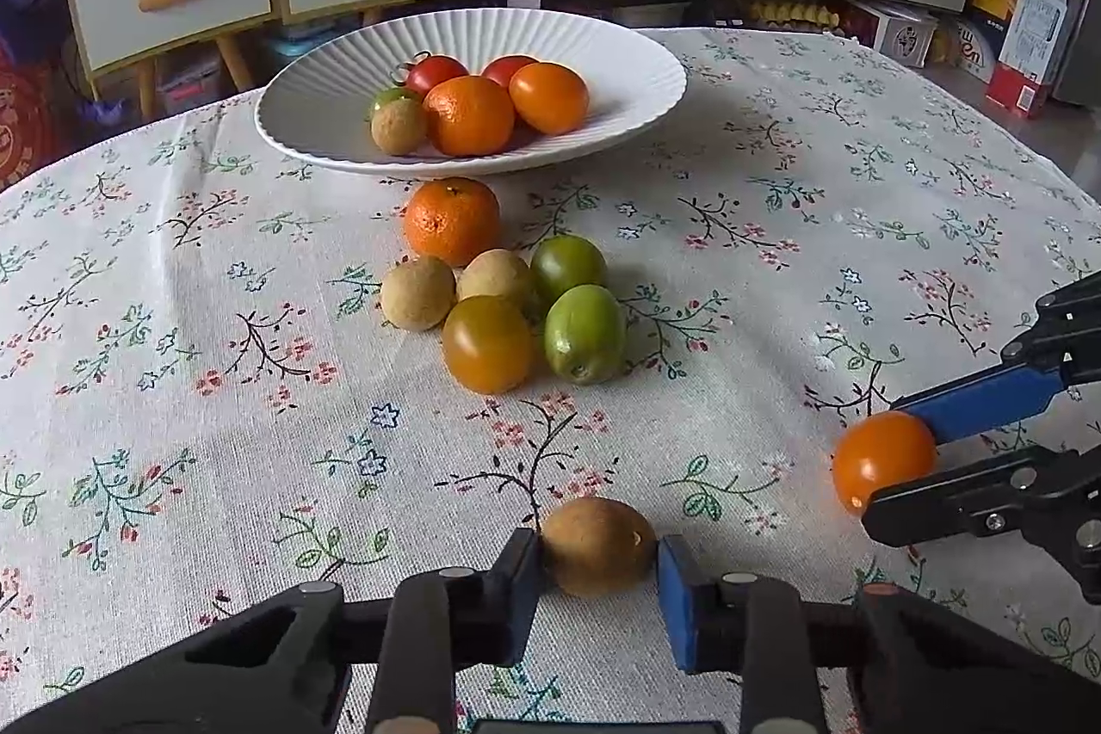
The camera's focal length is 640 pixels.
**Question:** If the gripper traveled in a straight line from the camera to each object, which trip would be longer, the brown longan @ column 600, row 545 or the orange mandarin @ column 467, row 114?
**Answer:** the orange mandarin

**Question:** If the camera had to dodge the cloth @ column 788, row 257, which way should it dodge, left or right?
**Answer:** left

